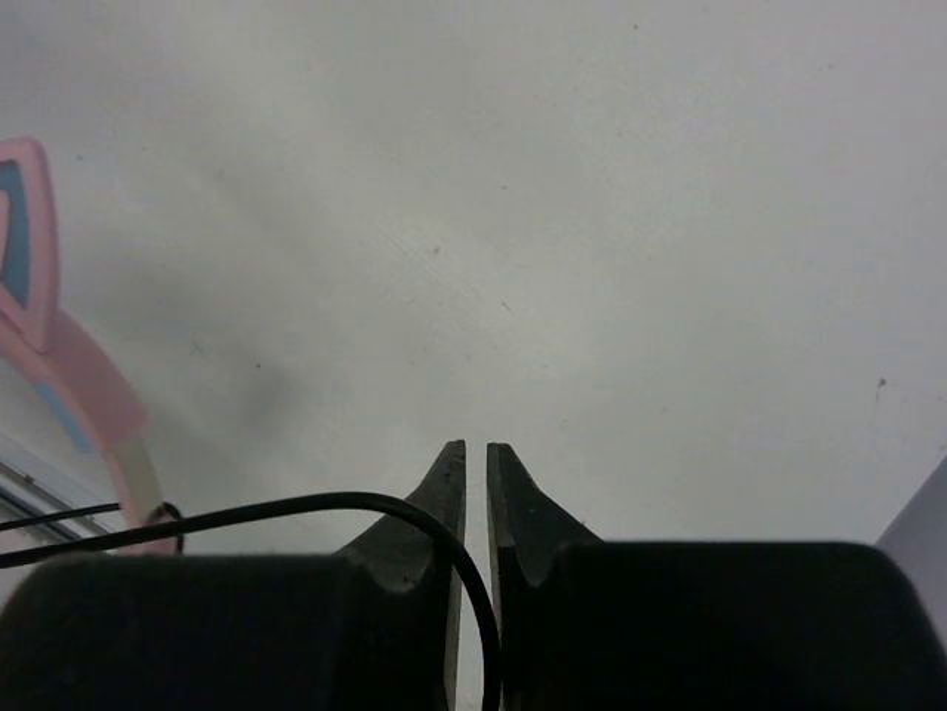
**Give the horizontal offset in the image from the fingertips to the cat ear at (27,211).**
Looks like 10.9 cm left.

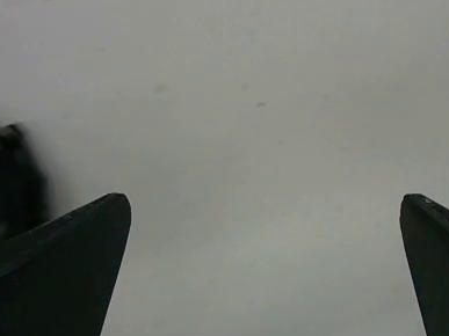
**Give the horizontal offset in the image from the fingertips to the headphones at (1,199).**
Looks like 22.6 cm left.

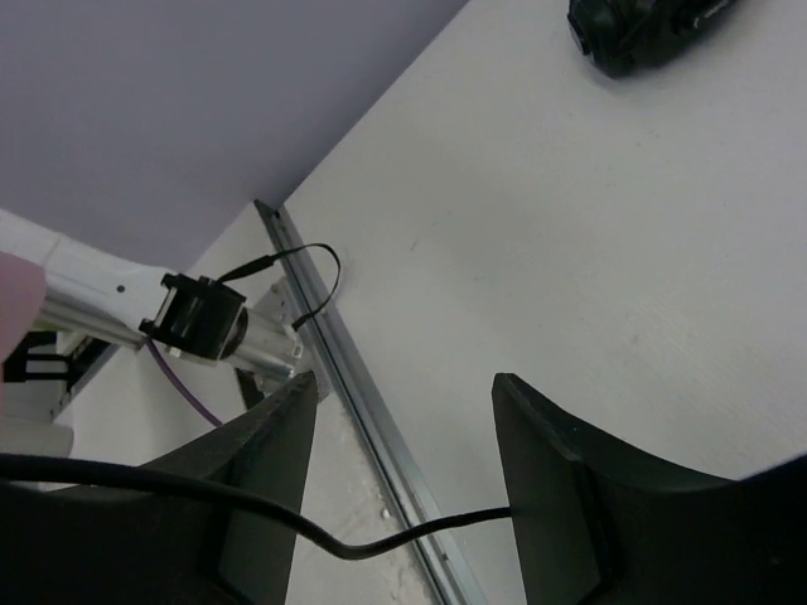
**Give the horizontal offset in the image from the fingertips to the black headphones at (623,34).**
Looks like 18.8 cm right.

